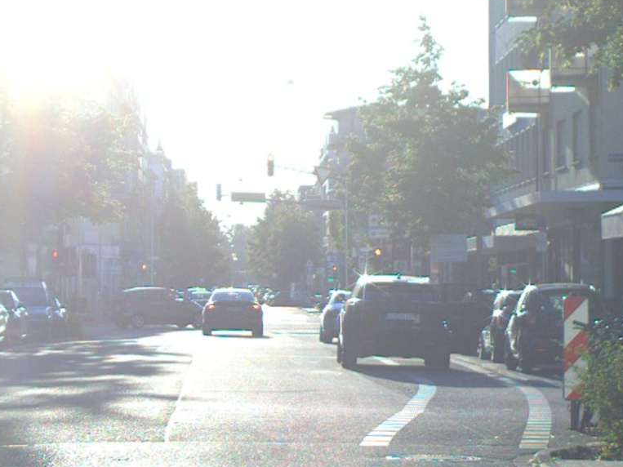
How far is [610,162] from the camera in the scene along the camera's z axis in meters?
79.3

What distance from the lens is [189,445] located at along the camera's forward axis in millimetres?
23915

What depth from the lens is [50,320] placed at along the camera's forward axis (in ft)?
262

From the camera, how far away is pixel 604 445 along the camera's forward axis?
23907 mm

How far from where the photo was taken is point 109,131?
77374 mm

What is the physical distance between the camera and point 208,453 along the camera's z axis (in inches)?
902

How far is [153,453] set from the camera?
22.8 metres

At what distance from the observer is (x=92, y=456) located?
74.8 feet

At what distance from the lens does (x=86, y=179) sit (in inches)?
2986
